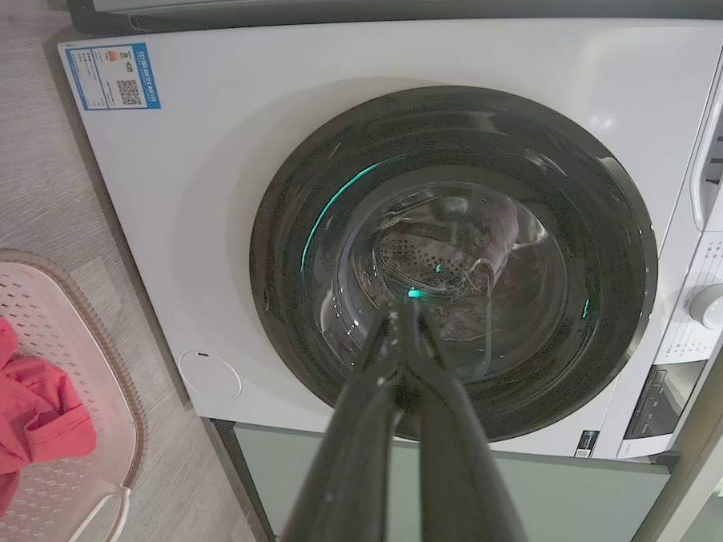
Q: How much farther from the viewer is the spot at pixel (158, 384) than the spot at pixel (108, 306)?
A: 0.109 m
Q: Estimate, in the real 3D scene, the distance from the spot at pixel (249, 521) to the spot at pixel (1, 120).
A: 1.006 m
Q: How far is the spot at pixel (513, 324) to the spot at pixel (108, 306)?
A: 0.574 m
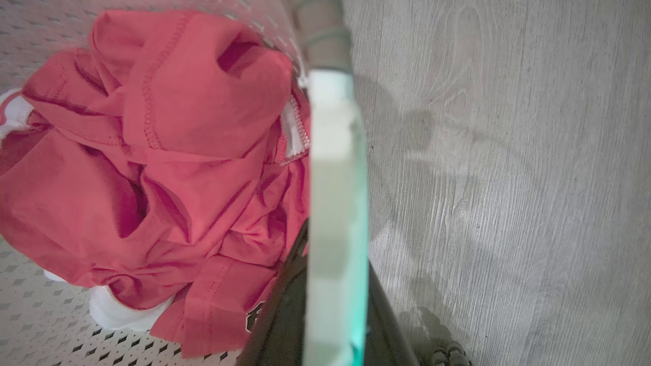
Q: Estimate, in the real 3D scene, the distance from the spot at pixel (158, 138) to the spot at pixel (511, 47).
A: 0.444 m
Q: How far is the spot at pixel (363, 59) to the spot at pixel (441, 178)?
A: 0.214 m
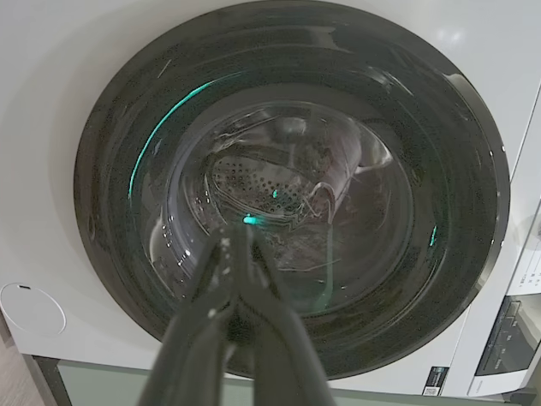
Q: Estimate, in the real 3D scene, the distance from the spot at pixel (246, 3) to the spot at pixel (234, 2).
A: 0.026 m
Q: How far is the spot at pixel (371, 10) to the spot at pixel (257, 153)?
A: 0.194 m
